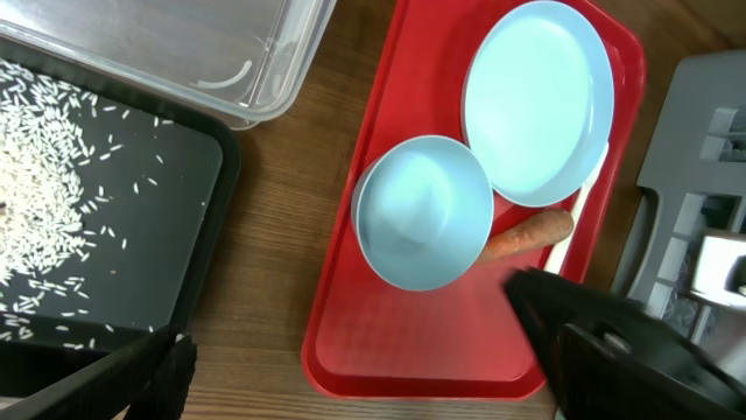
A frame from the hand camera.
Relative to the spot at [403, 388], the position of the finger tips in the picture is higher.
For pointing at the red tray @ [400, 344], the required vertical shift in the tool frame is down.
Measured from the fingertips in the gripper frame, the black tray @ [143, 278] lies 15.7 cm to the left, 8.2 cm down and 13.9 cm forward.
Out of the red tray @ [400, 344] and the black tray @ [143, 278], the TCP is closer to the black tray.
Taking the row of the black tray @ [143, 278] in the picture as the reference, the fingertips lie below it.
